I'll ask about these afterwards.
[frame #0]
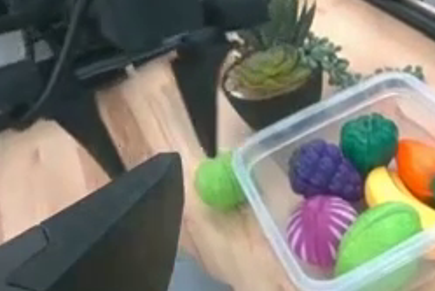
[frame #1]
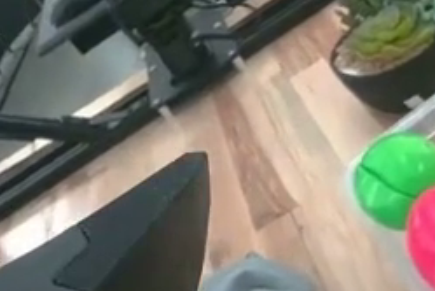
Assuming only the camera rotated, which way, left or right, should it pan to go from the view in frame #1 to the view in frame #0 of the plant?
Right.

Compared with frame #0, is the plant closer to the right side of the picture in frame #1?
Yes.

